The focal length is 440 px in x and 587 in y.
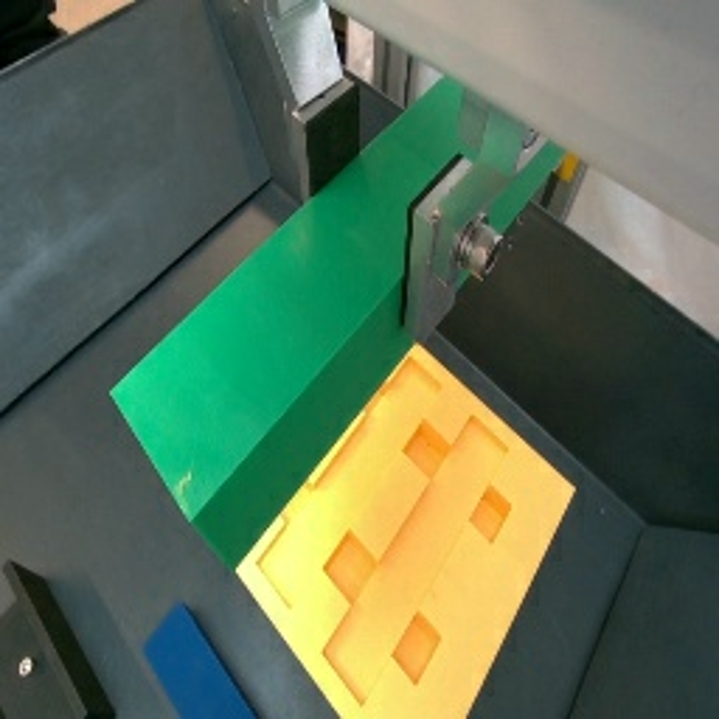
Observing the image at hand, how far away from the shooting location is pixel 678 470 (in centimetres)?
36.2

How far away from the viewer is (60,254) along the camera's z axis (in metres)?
0.47

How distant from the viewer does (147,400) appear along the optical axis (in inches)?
4.59

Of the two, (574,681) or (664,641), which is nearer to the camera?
(664,641)

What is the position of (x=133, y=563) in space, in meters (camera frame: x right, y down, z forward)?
(-0.200, 0.140, 0.398)

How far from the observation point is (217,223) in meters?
0.57

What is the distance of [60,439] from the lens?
17.55 inches

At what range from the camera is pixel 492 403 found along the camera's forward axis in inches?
18.57

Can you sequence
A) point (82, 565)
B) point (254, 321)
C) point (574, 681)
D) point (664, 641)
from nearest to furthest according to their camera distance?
1. point (254, 321)
2. point (664, 641)
3. point (574, 681)
4. point (82, 565)

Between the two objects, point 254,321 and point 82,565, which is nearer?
point 254,321

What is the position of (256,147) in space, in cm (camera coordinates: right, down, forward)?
(-12.8, -21.5, 59.1)

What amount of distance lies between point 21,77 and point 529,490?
0.58 meters

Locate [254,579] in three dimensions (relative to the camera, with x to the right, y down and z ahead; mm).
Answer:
(-76, 130, 343)

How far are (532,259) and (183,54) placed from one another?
17.62 inches

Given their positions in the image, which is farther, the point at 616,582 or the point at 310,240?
the point at 616,582

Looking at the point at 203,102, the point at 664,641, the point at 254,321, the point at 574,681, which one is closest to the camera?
the point at 254,321

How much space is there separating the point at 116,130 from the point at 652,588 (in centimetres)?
64.2

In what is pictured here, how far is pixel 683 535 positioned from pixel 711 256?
243 mm

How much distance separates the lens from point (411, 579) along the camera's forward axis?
0.36 metres

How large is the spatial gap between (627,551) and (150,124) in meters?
0.62

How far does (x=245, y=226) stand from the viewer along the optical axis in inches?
22.55

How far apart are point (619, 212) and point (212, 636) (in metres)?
0.56

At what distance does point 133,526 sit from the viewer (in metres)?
0.41
